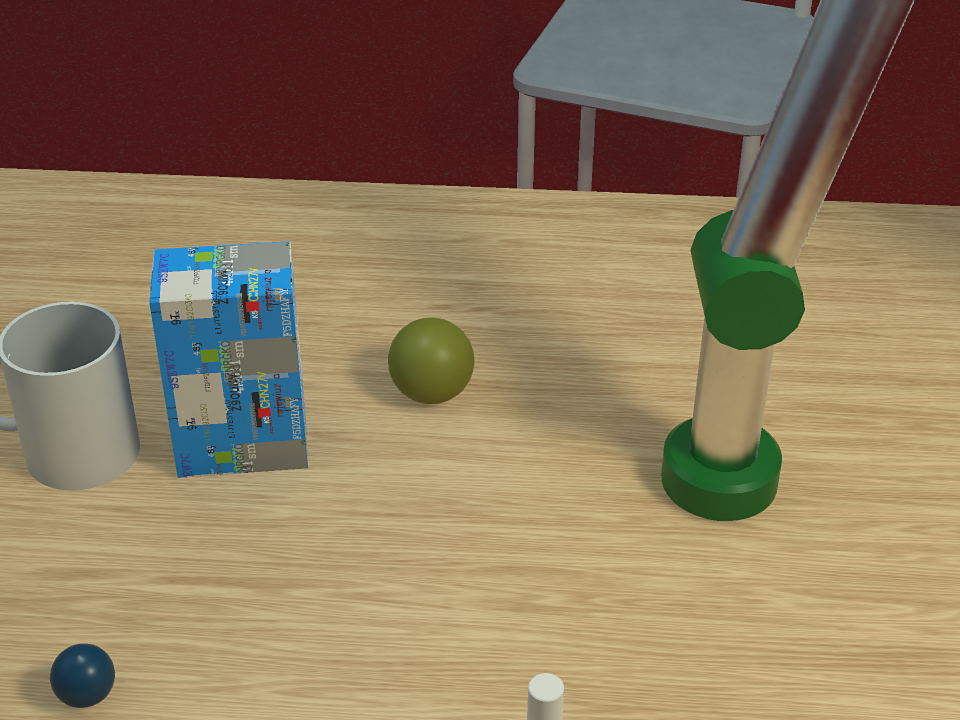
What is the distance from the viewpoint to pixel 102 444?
1.131 metres

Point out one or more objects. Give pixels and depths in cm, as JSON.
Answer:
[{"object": "box", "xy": [230, 357], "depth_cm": 109.2}]

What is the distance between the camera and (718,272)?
3.304 ft

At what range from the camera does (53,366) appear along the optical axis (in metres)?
1.172

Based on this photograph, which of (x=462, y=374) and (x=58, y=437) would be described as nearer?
(x=58, y=437)

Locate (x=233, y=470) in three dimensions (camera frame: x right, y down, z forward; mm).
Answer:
(-181, 81, 1158)

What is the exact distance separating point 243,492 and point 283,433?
0.173ft

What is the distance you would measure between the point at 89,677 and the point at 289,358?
258 millimetres

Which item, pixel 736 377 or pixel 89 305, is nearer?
pixel 736 377

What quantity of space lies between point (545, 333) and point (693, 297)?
0.136 meters

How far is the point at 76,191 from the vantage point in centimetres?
145.7

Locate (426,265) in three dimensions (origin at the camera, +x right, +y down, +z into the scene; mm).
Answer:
(-46, -82, 1367)

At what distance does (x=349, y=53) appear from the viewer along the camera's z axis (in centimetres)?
361.4

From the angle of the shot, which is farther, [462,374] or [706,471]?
[462,374]

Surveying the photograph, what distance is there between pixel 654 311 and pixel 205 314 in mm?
416

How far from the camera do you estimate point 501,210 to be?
4.705 feet

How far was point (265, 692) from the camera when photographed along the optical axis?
100.4 cm

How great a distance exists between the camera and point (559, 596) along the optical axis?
1068 mm
